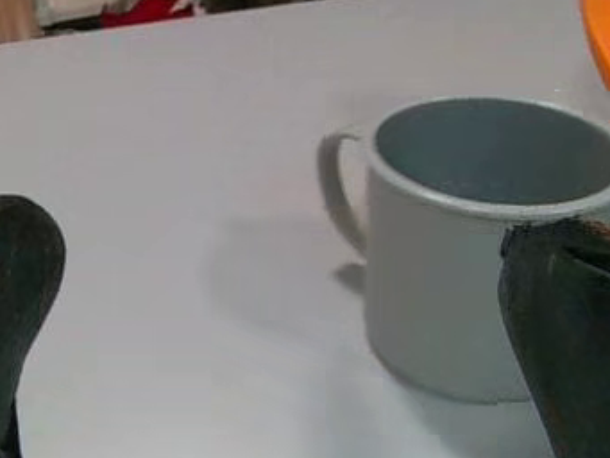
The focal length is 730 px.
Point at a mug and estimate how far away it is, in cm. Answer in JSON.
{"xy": [480, 231], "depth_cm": 20.3}
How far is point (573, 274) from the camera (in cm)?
8.3
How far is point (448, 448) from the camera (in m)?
0.226
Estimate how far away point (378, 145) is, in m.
0.244
